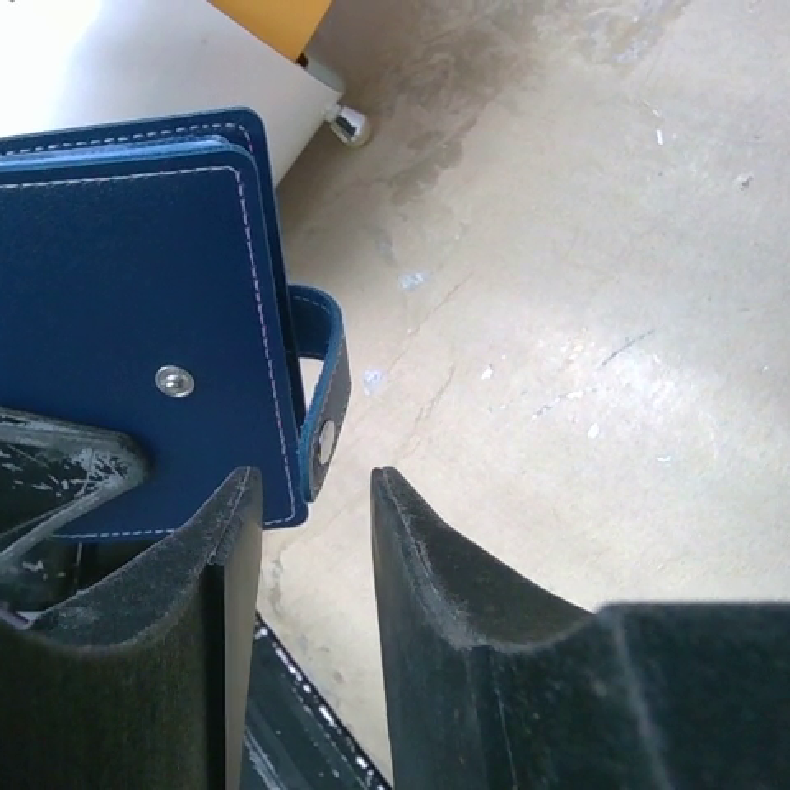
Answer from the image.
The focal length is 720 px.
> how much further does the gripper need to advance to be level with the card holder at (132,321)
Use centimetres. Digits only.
2.9
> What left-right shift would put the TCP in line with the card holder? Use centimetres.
3.9 left
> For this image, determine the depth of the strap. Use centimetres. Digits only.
17.7
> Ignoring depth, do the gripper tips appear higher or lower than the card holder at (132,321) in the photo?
lower
